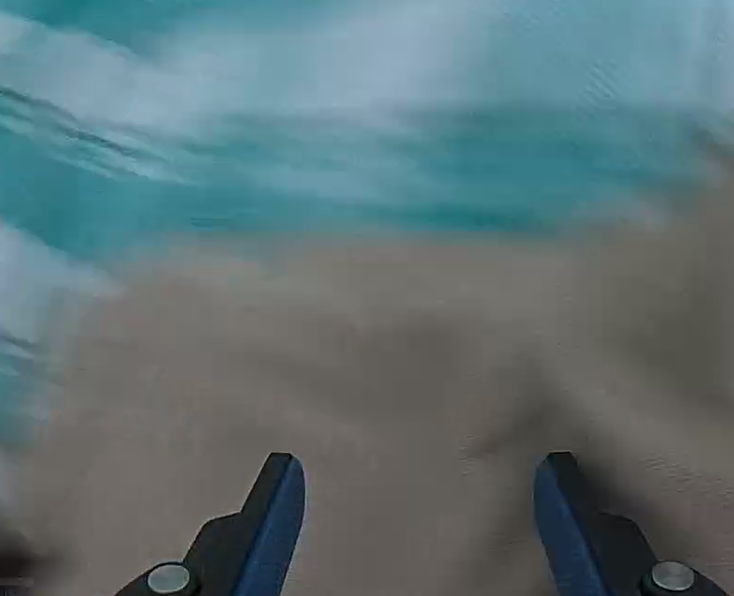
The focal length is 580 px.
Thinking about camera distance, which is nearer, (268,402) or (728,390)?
(728,390)

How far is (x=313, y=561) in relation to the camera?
0.535 ft

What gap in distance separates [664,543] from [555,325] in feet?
0.194

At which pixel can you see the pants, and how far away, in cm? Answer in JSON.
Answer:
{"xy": [595, 352], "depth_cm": 12.9}

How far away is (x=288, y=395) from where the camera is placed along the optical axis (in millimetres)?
190

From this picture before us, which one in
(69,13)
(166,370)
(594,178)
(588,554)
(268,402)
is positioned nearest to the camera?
(588,554)

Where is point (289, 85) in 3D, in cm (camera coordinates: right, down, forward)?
(-3.9, -10.5, 27.1)

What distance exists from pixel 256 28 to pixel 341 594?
29.8 centimetres

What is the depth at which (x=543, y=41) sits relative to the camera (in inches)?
7.00

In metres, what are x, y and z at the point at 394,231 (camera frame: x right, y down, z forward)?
(0.010, -0.023, 0.200)

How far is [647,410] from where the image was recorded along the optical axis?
0.117 metres

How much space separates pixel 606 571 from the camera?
0.079m

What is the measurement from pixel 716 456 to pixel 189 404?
185 millimetres

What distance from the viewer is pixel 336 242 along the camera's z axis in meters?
0.191

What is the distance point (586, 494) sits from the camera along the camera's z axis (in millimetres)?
99

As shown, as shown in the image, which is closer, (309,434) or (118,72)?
(309,434)

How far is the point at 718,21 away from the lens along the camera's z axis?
5.36 inches

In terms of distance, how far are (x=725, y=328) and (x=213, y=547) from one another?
0.372ft
